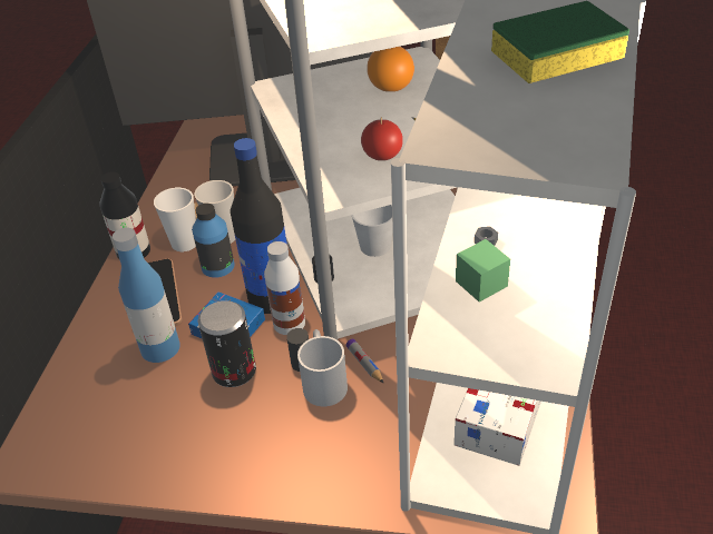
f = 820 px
> How far back from the lens is the nut at pixel (486,234)?
Somewhere near 100.7 centimeters.
> How far back from the lens is the marker at pixel (364,359)?
Somewhere near 122.3 centimeters.
> How far back from the lens is the bottle at pixel (212,243)?
Somewhere near 134.5 centimeters.
> How far back from the lens is the cup at pixel (374,235)?
Somewhere near 134.9 centimeters.
> How far back from the lens is the point at (491,452)?
Somewhere near 107.5 centimeters.
